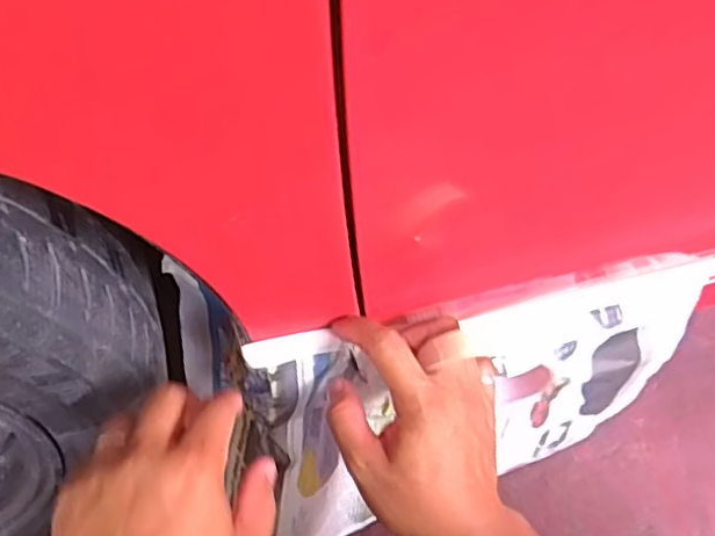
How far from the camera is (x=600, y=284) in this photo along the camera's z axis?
1.895 feet

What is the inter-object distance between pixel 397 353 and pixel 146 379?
0.158 meters

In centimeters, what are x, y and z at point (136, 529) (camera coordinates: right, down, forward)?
(-9.8, 11.7, 30.1)

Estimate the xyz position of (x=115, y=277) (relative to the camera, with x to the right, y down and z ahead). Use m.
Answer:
(-0.144, 0.006, 0.411)

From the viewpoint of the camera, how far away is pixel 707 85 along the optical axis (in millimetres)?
1443

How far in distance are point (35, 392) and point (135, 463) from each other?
0.324 ft

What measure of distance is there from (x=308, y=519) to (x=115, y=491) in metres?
0.261

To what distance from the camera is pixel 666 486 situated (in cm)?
74.5

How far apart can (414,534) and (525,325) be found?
0.216 meters

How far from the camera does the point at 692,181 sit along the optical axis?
1.520 meters

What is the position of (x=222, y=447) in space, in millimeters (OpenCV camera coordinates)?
(-66, 87, 335)

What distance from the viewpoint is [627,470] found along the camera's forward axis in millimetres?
752

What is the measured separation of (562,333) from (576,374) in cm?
4.7

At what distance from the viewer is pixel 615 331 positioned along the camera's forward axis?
59.5cm

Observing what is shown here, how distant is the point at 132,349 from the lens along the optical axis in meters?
0.417

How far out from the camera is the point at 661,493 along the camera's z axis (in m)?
0.741

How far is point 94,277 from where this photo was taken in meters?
0.386
